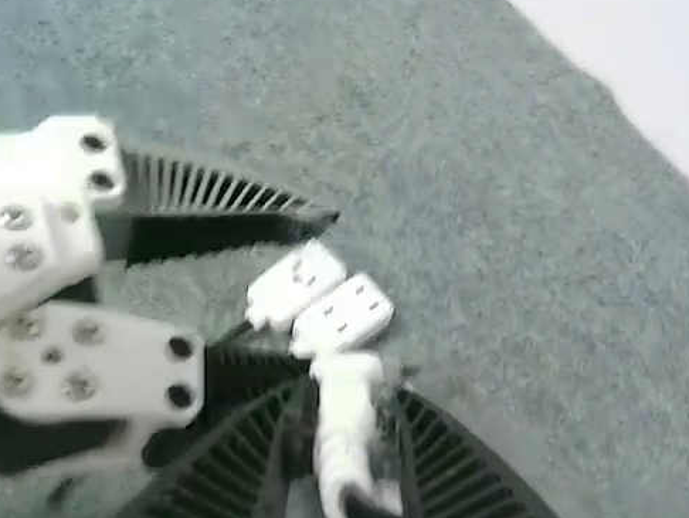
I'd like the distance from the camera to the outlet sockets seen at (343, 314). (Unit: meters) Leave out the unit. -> 0.329
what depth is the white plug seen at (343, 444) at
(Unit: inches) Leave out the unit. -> 4.3
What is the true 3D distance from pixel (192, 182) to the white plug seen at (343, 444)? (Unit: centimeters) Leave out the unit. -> 8.7
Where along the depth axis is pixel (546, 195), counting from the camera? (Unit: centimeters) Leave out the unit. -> 42.3
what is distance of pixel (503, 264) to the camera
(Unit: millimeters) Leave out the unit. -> 387
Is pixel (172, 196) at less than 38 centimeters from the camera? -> Yes.
